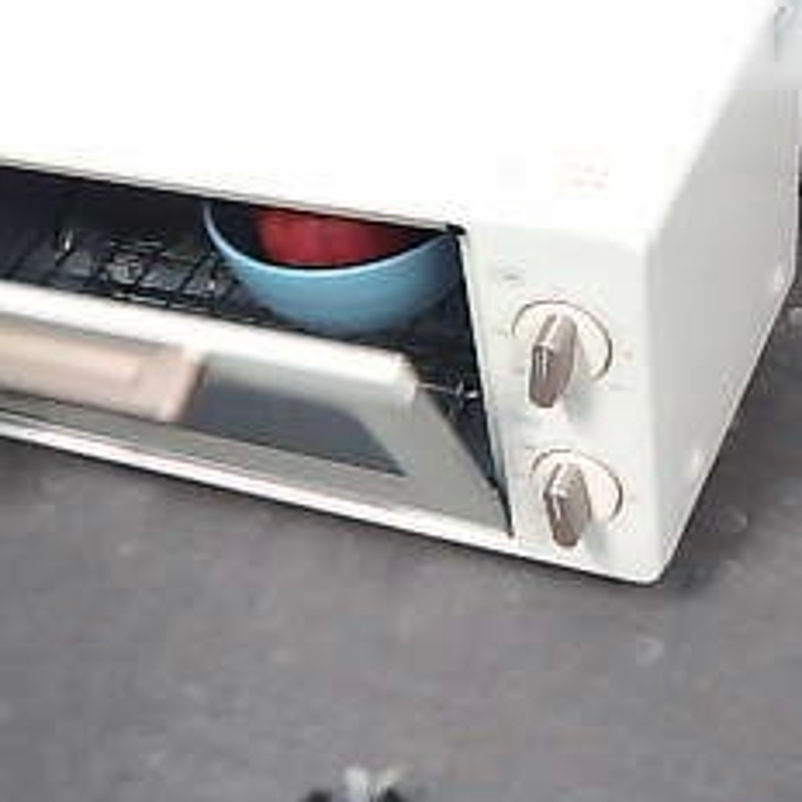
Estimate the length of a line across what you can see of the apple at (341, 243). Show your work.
True span ≈ 5.4 cm
Endpoints: (261, 234), (399, 251)
Span in the image = √((399 - 261)² + (251 - 234)²) = 139 px
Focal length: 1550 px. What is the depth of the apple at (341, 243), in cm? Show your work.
Depth = focal length · true span / span in the image = 1550 · 5.4 / 139 = 60.2 cm
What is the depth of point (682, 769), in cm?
60.5
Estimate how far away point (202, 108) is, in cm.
60.0
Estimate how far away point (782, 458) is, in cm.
70.8
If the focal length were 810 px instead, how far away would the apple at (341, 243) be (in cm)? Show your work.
Depth = focal length · true span / span in the image = 810 · 5.4 / 139 = 31.5 cm
